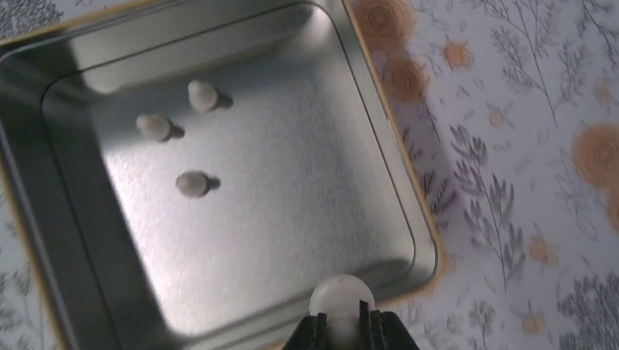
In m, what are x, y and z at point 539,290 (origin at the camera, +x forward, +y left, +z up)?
(0.256, -0.147, -0.074)

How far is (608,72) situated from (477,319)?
0.613 feet

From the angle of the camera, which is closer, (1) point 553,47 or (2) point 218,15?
(2) point 218,15

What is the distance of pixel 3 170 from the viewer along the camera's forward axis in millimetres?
203

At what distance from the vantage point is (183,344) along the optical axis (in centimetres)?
24.7

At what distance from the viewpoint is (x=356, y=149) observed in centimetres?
25.9

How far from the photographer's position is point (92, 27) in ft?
0.712

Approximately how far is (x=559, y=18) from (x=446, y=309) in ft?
0.679

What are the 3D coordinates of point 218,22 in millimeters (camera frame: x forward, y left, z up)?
(250, 52, 88)

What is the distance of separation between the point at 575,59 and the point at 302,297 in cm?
23.6

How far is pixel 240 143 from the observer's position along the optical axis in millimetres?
259

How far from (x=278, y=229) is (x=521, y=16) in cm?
21.1

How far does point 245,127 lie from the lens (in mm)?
260

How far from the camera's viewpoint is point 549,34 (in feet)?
0.889

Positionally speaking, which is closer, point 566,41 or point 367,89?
point 367,89

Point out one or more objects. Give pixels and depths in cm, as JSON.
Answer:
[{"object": "worktop", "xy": [563, 66], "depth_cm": 26.9}, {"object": "gold-rimmed tin", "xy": [297, 204], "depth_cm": 25.6}]

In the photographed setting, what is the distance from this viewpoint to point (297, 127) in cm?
26.0
